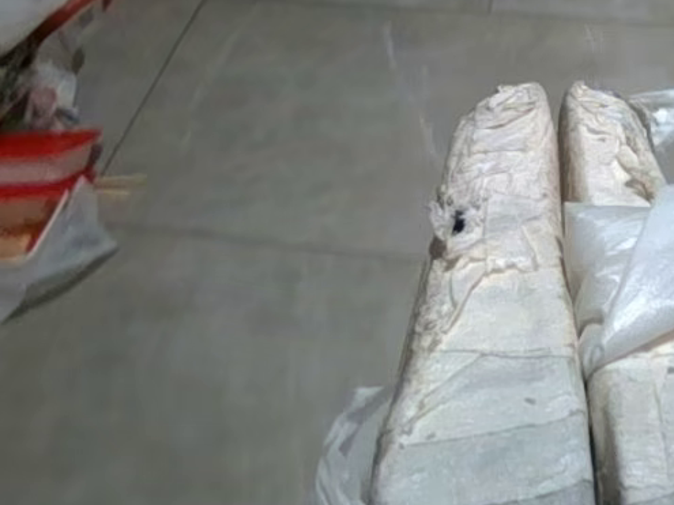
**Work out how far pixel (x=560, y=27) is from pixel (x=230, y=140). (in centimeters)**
It's about 44.6 cm.

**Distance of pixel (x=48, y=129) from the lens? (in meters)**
About 1.107 m from the camera.

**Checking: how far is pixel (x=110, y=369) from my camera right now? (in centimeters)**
Maybe 92.3 cm.

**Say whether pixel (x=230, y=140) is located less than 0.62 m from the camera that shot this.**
no

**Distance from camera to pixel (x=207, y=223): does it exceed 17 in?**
yes

